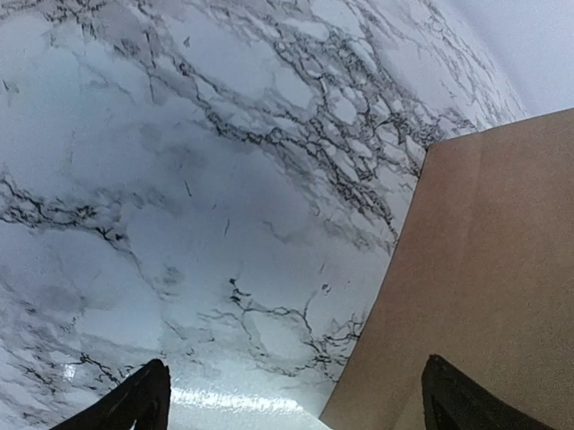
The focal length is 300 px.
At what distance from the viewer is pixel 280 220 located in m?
0.181

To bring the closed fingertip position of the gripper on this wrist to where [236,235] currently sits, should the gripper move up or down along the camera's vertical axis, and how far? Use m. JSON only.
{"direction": "up", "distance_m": 0.045}

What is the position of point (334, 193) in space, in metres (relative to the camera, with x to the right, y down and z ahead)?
(0.028, -0.019, 0.203)

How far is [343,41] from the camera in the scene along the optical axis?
22.1cm

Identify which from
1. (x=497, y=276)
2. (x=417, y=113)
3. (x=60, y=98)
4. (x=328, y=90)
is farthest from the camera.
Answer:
(x=417, y=113)

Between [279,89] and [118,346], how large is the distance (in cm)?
18.1

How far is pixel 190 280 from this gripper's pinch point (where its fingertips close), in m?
0.083

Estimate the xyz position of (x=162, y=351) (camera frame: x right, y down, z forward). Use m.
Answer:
(-0.068, 0.069, 0.140)

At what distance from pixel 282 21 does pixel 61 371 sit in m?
0.264

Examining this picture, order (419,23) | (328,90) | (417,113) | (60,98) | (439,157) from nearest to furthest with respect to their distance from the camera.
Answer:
(60,98)
(328,90)
(439,157)
(417,113)
(419,23)

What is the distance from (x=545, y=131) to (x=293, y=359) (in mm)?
232

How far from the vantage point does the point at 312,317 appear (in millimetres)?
188

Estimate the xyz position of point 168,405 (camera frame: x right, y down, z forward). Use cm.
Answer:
(-4.5, 6.7, 9.0)

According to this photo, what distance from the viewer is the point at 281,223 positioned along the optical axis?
18.1 centimetres

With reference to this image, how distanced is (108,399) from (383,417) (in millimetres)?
153

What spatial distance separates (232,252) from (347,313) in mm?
94

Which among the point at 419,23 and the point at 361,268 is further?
the point at 419,23

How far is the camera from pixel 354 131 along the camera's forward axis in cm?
21.8

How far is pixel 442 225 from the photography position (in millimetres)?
203

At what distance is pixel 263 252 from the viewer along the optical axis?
0.571 ft

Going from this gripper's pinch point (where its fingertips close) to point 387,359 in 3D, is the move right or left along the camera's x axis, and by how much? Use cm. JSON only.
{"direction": "right", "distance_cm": 6.1}

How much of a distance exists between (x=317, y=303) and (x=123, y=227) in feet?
0.410

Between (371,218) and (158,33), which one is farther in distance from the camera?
(371,218)

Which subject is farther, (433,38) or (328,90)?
(433,38)

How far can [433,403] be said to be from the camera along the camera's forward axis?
8.1 centimetres

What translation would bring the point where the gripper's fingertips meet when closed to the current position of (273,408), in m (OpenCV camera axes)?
(-0.013, 0.067, 0.076)

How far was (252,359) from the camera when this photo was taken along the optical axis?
0.542ft
